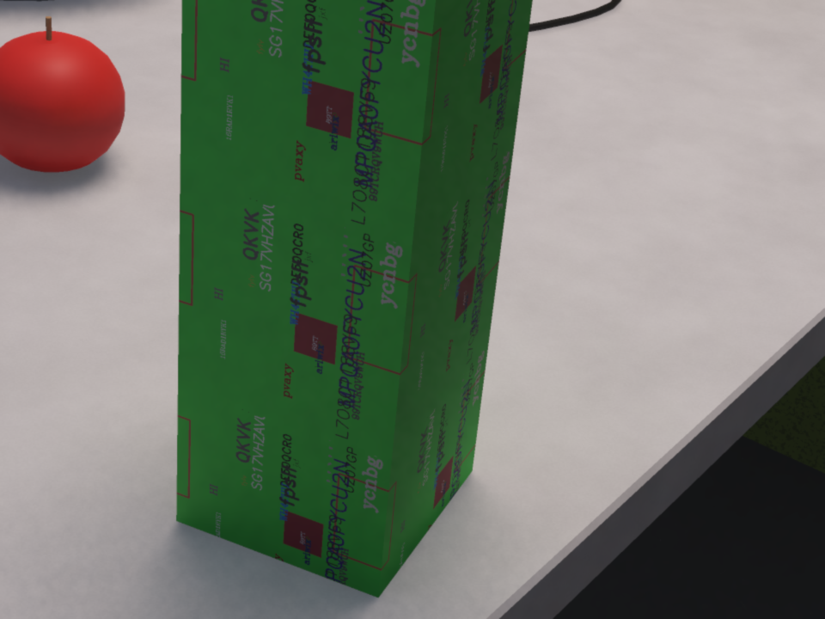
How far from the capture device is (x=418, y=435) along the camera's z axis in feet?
1.687

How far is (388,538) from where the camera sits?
51.7 centimetres

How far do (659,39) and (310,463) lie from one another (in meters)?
0.492

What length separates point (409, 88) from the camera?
43.6 cm

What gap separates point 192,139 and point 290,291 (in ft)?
0.169

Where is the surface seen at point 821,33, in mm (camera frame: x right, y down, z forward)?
(233, -157, 958)

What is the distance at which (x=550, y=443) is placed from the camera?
1.981ft

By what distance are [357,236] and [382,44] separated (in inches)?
2.29

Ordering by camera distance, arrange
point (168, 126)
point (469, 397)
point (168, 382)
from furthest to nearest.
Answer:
point (168, 126) > point (168, 382) > point (469, 397)

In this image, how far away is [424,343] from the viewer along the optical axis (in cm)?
49.4

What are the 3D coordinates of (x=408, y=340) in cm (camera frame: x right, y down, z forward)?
(-0.1, 0.9, 47.9)

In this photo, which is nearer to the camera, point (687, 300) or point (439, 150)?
point (439, 150)

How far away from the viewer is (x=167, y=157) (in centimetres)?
76.5

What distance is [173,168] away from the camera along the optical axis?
0.756 meters

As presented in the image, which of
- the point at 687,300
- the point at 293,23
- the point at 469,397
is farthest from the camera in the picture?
the point at 687,300

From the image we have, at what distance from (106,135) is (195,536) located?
24.3cm

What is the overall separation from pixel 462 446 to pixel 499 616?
2.50 inches

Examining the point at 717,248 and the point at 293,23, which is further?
the point at 717,248

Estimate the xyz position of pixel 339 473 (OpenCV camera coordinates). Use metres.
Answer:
(-0.022, 0.049, 0.508)

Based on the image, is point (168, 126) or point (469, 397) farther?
point (168, 126)

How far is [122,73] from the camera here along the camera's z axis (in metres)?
0.837

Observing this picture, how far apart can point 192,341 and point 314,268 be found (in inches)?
2.19

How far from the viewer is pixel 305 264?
18.78 inches
